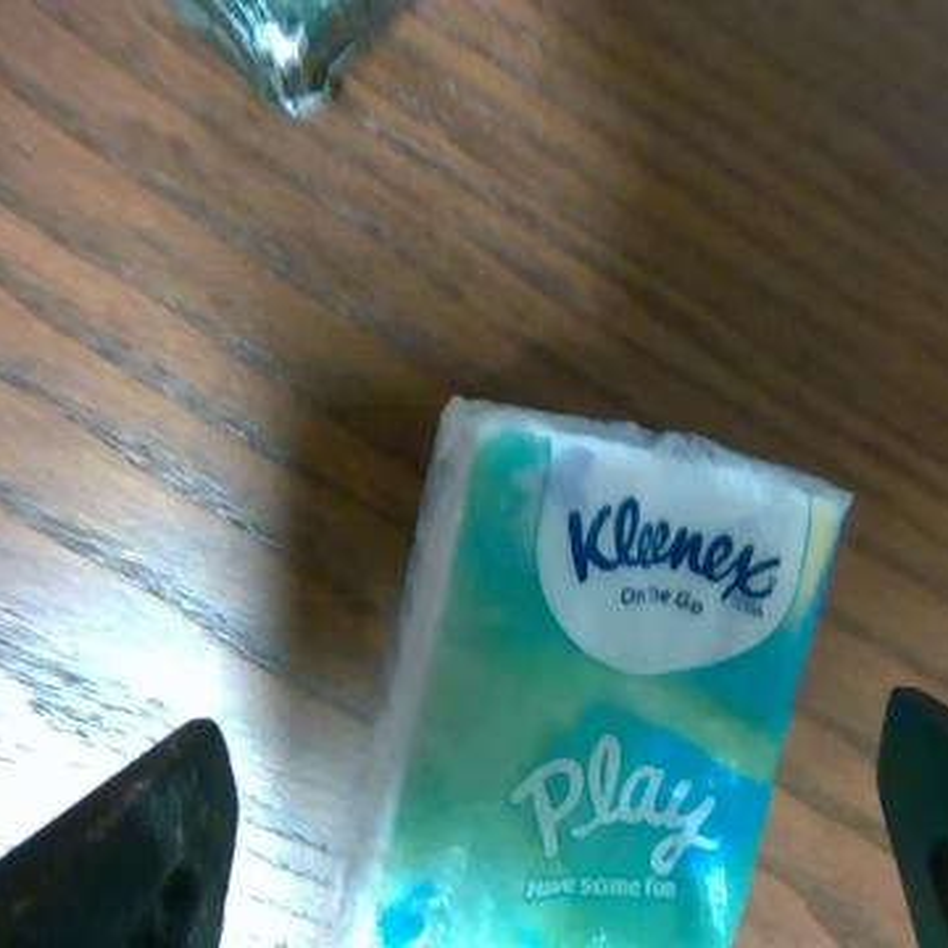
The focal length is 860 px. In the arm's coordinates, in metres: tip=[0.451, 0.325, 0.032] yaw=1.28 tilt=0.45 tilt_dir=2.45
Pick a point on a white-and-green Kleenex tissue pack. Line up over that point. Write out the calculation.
White-and-green Kleenex tissue pack: at (628, 551)
Spot straight below the gripper: (531, 780)
Error right in the image ≈ 0.011 m
Error up in the image ≈ 0.025 m
Image right, in the arm's axes = (cos(yaw), sin(yaw)) = (cos(1.28), sin(1.28)) = (0.287, 0.958)
Image up, in the arm's axes = (-sin(yaw), cos(yaw)) = (-0.958, 0.287)
Move = error right * image right + error up * image up = 0.011 * (0.287, 0.958) + 0.025 * (-0.958, 0.287) = (-0.021, 0.018) m
New position = tip + move = (0.451, 0.325) + (-0.021, 0.018) = (0.430, 0.343) m
Distance to move = sqrt((-0.021)^2 + 0.018^2) = 0.028 m
Lined up to begin with (within 0.02 m)? 0.028 >= 0.02, so no
